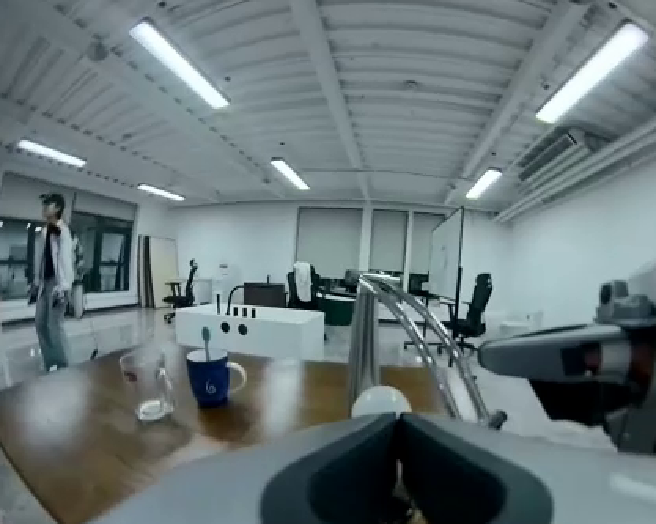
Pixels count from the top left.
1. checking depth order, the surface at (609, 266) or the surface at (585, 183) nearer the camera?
The surface at (609, 266)
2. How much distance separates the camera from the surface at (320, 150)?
11.5ft
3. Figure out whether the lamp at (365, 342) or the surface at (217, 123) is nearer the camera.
The lamp at (365, 342)
